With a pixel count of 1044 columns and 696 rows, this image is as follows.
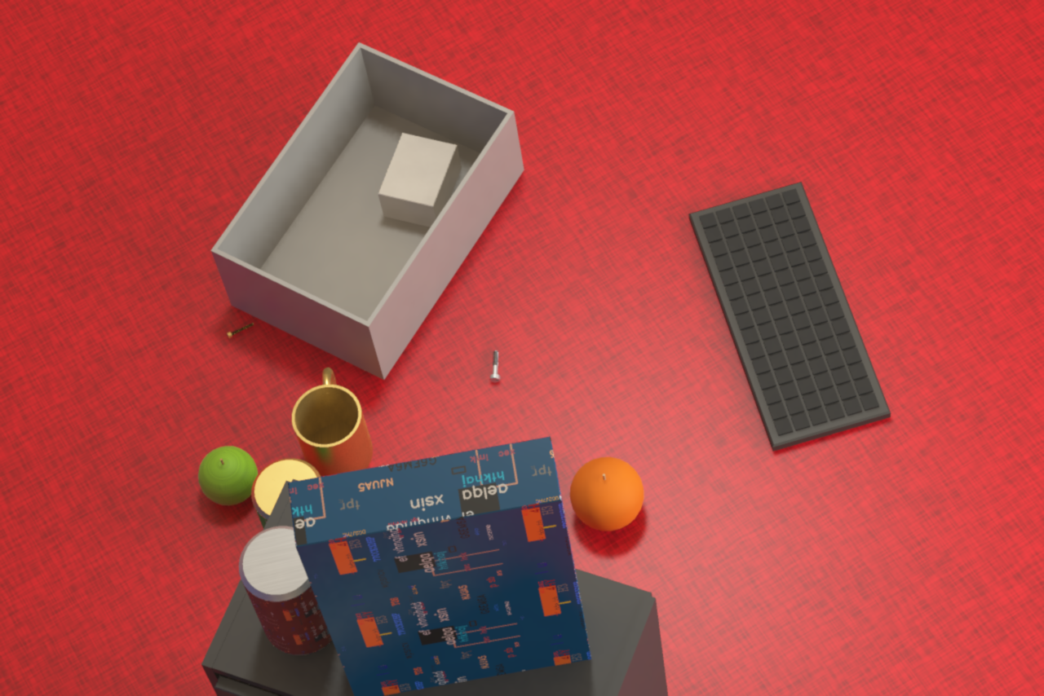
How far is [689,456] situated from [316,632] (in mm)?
755

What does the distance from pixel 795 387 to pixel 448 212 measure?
41.4 centimetres

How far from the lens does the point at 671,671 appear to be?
2.87 meters

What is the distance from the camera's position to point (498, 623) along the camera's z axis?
2238 mm

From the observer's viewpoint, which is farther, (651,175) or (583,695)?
(651,175)

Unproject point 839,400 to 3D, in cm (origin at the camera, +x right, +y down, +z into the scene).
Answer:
(33.5, 5.5, 298.3)

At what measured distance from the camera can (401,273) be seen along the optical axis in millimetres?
2983

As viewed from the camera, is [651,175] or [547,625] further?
[651,175]

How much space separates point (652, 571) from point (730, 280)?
0.34 m

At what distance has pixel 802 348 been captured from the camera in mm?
3016

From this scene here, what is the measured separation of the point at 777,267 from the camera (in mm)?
3062

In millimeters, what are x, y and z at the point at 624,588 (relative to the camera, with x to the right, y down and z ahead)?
(85, 201, 2359)

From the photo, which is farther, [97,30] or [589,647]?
[97,30]

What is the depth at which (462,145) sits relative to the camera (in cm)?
319.1

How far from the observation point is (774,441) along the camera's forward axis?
9.735 feet

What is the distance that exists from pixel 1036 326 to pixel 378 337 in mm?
701

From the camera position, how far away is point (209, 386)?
307.7cm
